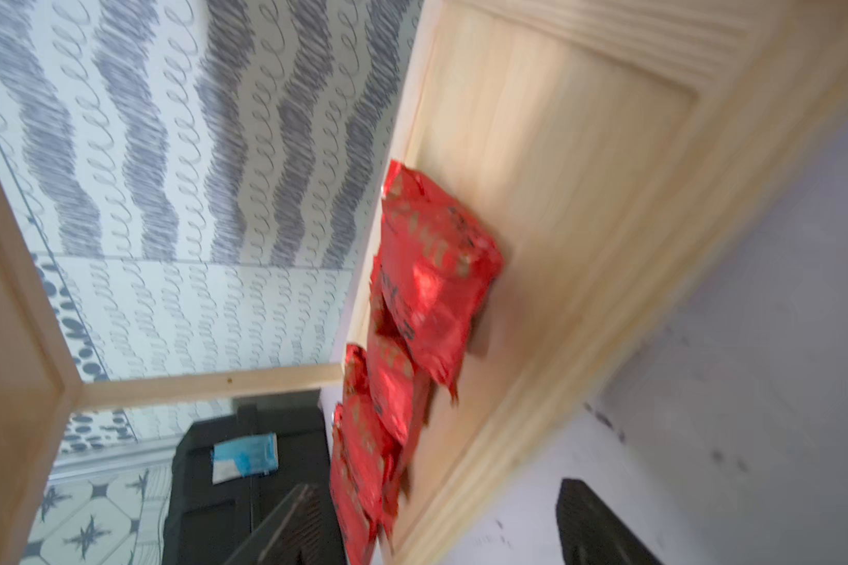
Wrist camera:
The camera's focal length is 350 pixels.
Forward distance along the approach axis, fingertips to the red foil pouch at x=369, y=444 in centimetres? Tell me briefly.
Still 6.5 centimetres.

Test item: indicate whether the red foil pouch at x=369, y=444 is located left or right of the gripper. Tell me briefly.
Left!

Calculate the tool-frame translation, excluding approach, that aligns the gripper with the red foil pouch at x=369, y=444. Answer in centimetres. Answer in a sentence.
You'd move 3.4 centimetres left and 5.0 centimetres down.

